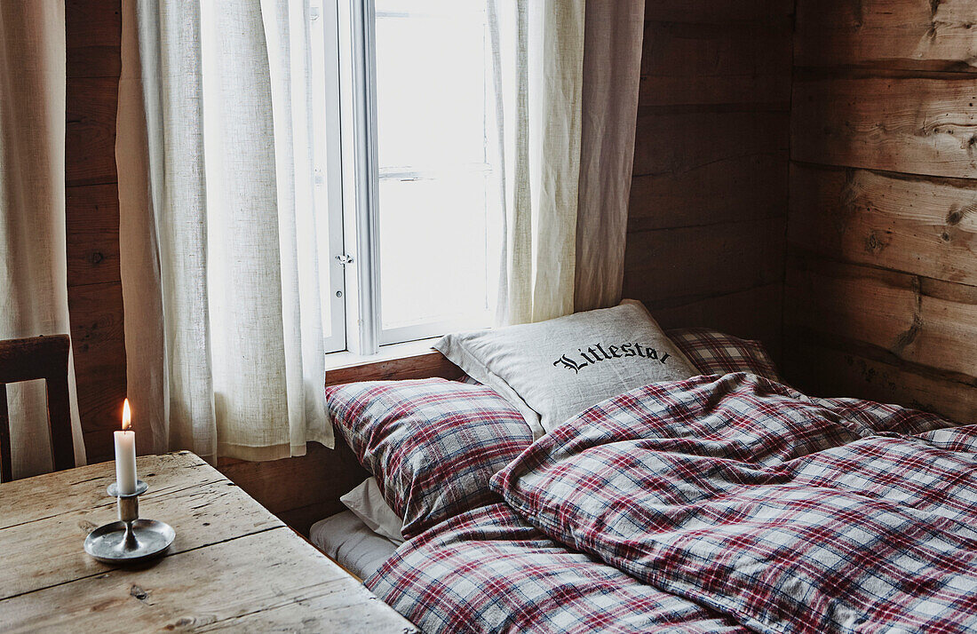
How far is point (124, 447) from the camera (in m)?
1.120
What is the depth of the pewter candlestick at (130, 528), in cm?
119.3
